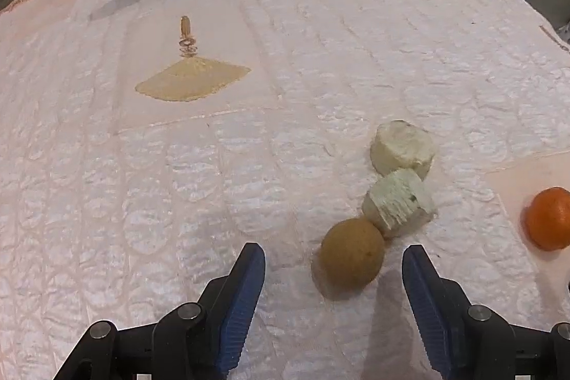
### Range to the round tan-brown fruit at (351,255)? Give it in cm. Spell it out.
Eleven centimetres

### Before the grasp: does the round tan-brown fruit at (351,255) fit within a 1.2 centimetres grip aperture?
No

